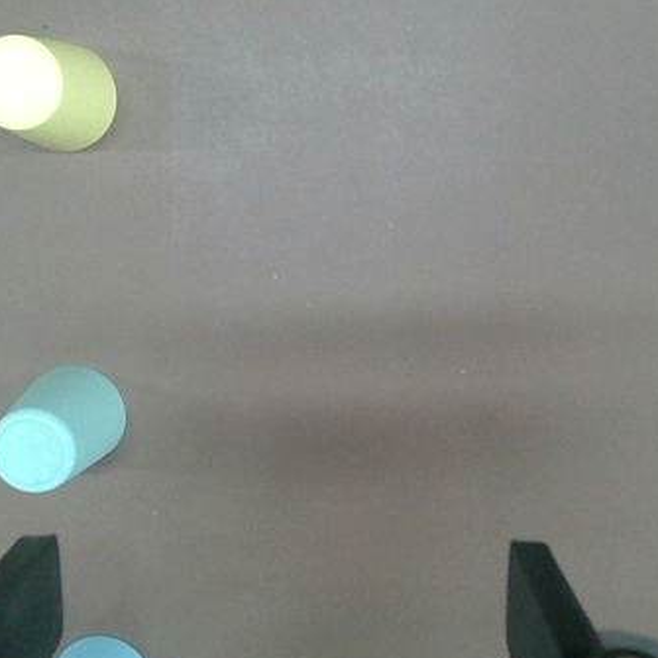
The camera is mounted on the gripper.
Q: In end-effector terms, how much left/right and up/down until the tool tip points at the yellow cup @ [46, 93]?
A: Left by 16.4 cm, up by 13.8 cm
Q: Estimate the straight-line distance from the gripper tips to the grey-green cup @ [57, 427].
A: 36.8 cm
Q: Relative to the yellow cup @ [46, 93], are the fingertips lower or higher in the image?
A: Lower
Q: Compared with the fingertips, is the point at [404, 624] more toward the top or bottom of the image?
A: Bottom
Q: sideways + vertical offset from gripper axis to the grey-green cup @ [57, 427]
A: Left by 16.9 cm, down by 7.1 cm
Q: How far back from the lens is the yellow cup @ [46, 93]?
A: 45.4 cm
